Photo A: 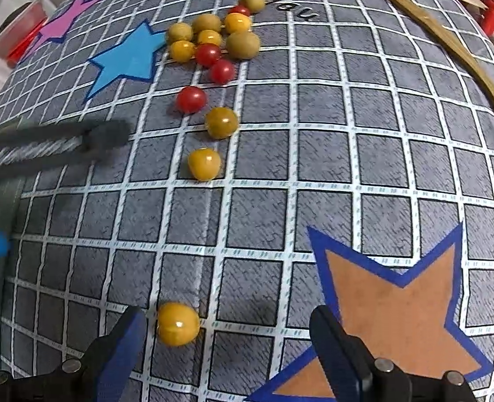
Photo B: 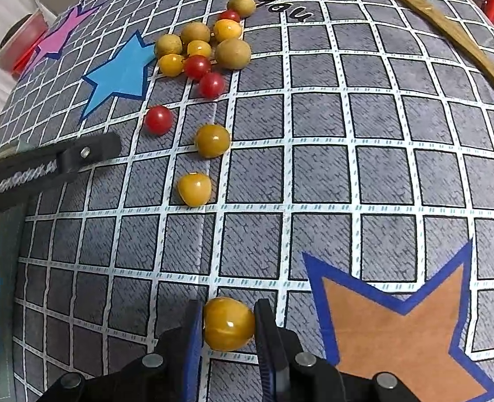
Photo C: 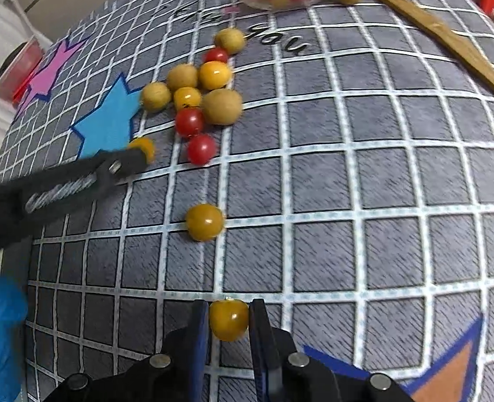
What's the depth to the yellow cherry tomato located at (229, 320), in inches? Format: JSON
{"estimate_in": 4.5}
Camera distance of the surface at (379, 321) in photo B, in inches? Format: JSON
{"estimate_in": 4.8}
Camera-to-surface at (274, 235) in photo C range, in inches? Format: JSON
{"estimate_in": 6.0}
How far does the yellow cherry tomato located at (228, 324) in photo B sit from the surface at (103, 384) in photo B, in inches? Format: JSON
{"estimate_in": 2.3}
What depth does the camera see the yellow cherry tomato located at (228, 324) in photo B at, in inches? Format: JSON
{"estimate_in": 4.2}
